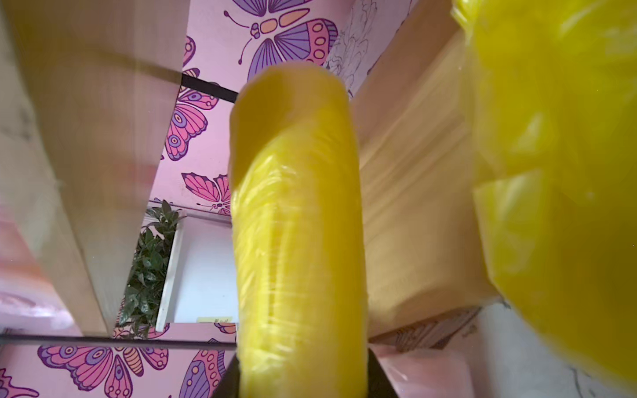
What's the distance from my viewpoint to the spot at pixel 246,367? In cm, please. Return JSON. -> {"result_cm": 7.5}
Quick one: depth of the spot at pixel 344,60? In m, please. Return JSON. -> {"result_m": 0.355}
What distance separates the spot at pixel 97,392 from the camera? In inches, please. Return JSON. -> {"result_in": 19.1}
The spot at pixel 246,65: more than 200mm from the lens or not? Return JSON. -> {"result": true}
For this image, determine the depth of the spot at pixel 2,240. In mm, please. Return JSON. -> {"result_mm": 95}
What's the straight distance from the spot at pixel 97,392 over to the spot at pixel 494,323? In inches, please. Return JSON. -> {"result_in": 24.7}
